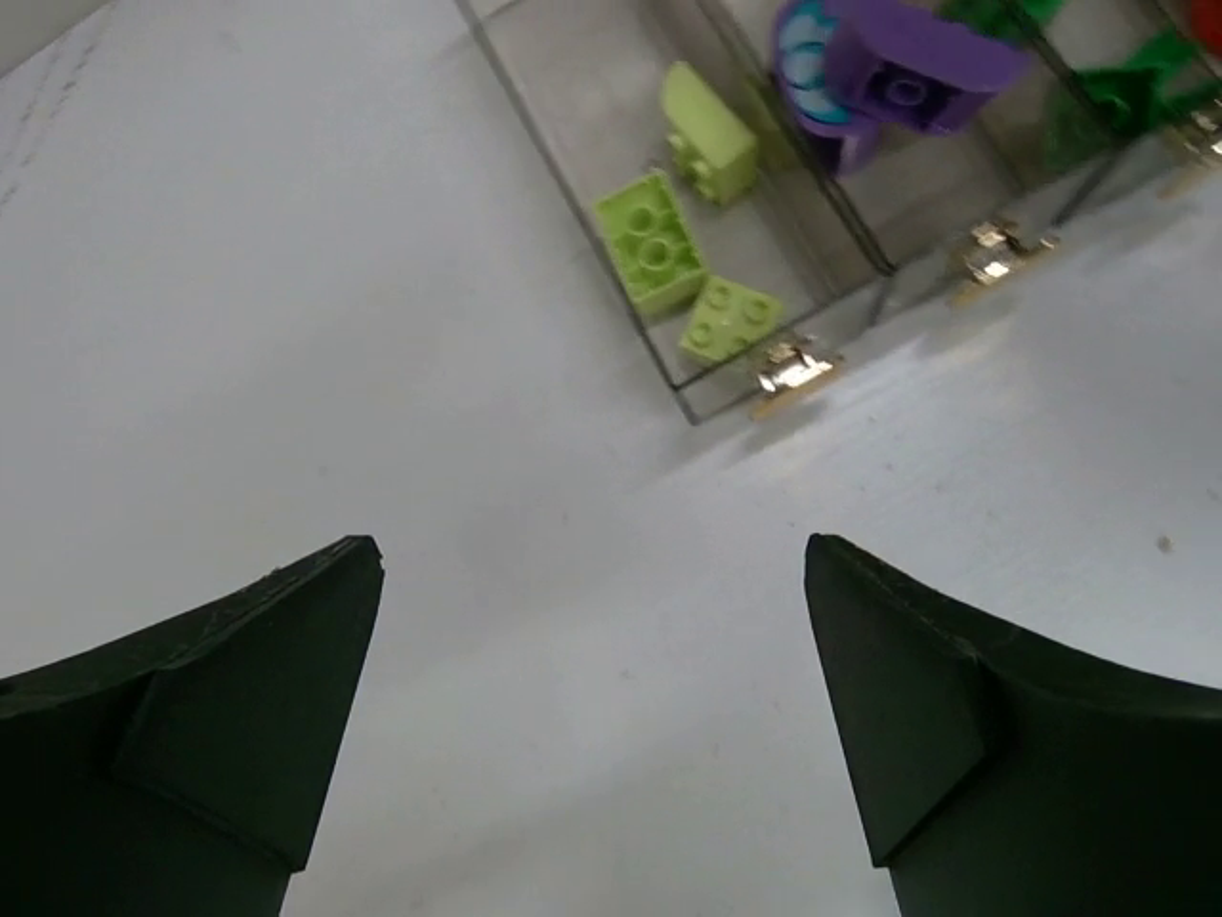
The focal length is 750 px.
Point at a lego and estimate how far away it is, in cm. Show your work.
Location: (653, 241)
Edge pixels: (624, 187), (679, 309)
Size in pixels = √((679 - 624)² + (309 - 187)²) = 134 px
Actual size ≈ 5.4 cm
Depth = focal length × actual size / size in pixels = 750 × 5.4 / 134 = 30.2 cm
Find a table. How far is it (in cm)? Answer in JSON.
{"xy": [289, 287], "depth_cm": 35.6}
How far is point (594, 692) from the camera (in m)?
0.304
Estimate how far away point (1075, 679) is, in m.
0.075
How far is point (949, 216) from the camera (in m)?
0.299
